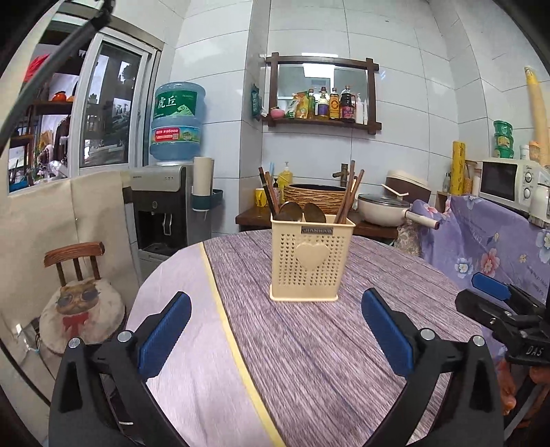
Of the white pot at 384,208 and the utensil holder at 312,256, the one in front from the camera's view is the utensil holder.
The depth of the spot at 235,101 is 90.9cm.
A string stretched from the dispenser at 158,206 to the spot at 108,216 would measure 25.9cm.
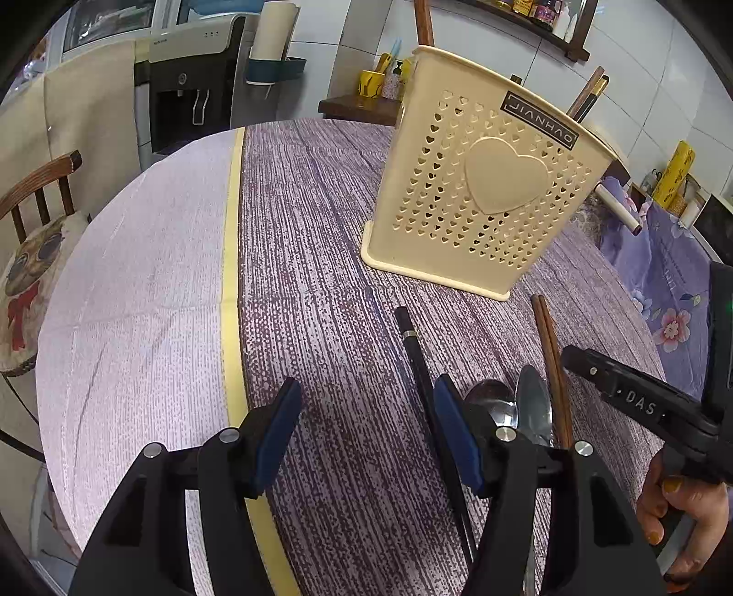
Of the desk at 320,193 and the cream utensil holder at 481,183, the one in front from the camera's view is the cream utensil holder.
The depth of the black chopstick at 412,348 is 16.3cm.
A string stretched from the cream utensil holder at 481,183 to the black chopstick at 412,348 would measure 10.7cm.
